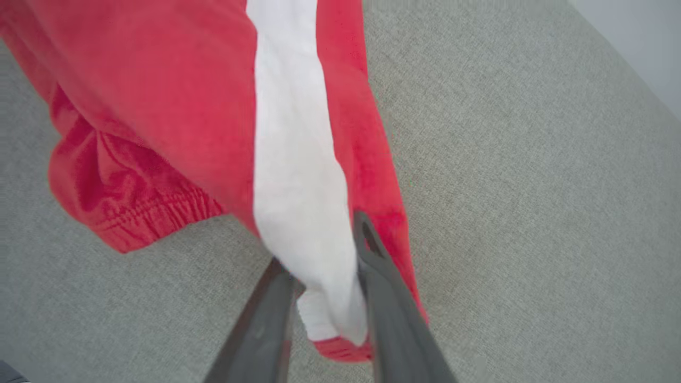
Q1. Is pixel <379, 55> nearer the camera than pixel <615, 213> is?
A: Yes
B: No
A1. A: Yes

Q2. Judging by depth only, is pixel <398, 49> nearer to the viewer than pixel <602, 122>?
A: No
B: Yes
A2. B: Yes

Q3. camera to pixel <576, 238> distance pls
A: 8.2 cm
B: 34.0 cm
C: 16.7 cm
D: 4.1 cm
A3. C: 16.7 cm

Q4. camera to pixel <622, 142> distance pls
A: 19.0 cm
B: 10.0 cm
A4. A: 19.0 cm

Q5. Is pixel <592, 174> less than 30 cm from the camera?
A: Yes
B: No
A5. A: Yes

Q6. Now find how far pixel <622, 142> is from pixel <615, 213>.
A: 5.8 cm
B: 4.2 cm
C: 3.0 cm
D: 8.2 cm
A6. A: 5.8 cm

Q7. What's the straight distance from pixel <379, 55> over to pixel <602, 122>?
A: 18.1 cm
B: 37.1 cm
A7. A: 18.1 cm

